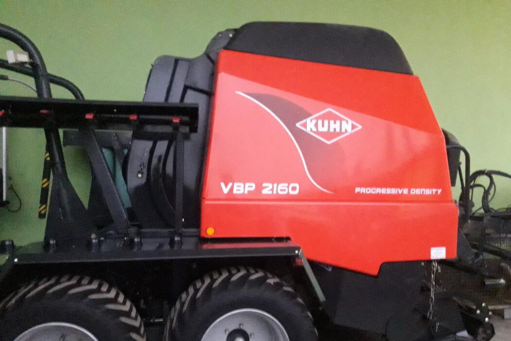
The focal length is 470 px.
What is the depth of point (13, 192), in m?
4.685
